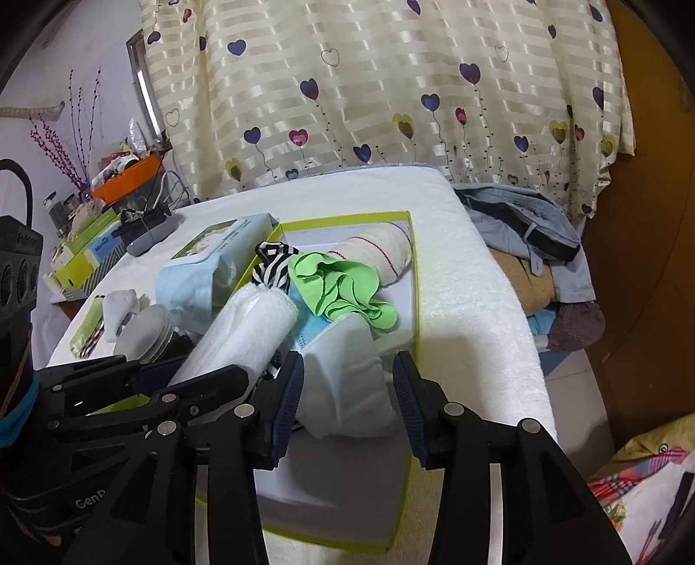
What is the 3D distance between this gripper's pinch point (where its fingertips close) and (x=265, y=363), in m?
0.05

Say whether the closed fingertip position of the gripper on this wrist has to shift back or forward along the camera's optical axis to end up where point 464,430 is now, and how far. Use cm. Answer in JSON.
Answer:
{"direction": "back", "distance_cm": 6.4}

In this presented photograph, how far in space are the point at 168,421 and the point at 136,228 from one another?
1.930 feet

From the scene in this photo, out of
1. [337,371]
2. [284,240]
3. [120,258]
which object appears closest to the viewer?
[337,371]

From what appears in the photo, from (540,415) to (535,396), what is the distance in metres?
0.01

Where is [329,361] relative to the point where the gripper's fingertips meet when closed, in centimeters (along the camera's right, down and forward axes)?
(-0.9, -0.1, 0.4)

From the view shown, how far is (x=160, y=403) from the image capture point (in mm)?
83

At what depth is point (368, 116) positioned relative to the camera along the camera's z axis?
21.97 inches

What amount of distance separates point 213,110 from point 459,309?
0.75 m

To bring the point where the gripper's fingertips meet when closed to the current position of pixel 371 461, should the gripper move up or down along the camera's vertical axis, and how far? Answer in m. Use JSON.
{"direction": "down", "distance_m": 0.061}

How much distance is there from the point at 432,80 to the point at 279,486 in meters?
0.75

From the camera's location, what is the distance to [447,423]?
0.07 meters

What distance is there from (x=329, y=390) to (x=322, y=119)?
0.70 m

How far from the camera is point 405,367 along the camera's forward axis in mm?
103

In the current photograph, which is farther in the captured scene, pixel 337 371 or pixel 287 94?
pixel 287 94

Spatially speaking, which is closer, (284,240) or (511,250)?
(284,240)

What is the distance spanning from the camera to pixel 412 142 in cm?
61.1

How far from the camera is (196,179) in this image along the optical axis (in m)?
0.61

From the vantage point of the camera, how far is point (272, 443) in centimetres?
6.7

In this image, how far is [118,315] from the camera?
24.9cm

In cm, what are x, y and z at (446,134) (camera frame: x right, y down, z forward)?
(26.0, -40.1, 56.6)

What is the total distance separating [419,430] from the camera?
73 millimetres

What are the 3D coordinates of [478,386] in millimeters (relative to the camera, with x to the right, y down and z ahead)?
(86, 61, 151)

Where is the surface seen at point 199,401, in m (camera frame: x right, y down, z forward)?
(-0.066, 0.050, 0.101)

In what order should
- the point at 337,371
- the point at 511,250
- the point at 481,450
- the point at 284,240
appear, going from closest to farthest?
the point at 481,450 < the point at 337,371 < the point at 284,240 < the point at 511,250

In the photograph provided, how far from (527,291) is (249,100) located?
794 millimetres

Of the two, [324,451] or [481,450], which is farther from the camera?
[324,451]
